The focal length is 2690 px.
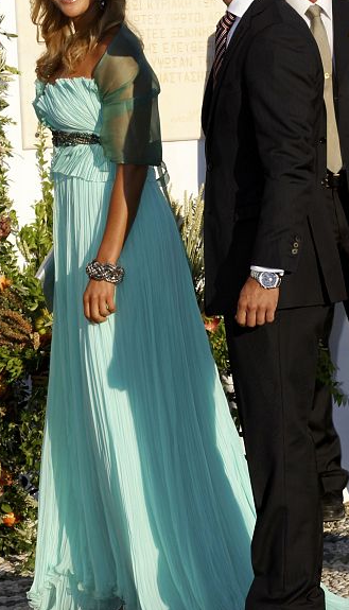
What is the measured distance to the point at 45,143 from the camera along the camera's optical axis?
10237 millimetres

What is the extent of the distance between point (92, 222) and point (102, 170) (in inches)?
5.9

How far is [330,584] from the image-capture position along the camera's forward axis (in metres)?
8.58

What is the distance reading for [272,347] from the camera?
675 cm

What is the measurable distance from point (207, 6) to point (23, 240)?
140 cm

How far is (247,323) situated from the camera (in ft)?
21.7

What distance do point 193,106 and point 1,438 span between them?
1.79 m

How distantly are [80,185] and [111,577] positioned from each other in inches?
45.2

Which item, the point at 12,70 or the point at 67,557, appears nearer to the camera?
the point at 67,557

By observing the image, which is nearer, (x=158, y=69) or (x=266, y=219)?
(x=266, y=219)

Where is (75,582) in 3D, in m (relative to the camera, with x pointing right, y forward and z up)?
(-0.29, 7.86, -0.81)

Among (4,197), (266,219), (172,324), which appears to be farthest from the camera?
(4,197)

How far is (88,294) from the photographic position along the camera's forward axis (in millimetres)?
7457

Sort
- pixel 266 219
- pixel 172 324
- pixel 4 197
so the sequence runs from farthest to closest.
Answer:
pixel 4 197 → pixel 172 324 → pixel 266 219

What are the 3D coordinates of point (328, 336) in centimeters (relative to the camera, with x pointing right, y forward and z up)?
(61, 1062, -13)

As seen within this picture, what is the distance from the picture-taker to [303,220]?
667cm

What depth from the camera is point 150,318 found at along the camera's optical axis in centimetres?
765

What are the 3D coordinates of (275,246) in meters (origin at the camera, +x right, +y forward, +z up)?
(0.24, 6.52, 0.14)

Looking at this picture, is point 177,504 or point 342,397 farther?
point 342,397

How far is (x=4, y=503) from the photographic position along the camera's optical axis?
9.77 metres

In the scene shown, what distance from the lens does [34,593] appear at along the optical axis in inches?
310

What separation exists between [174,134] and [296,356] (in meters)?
4.00

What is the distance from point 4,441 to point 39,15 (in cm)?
233
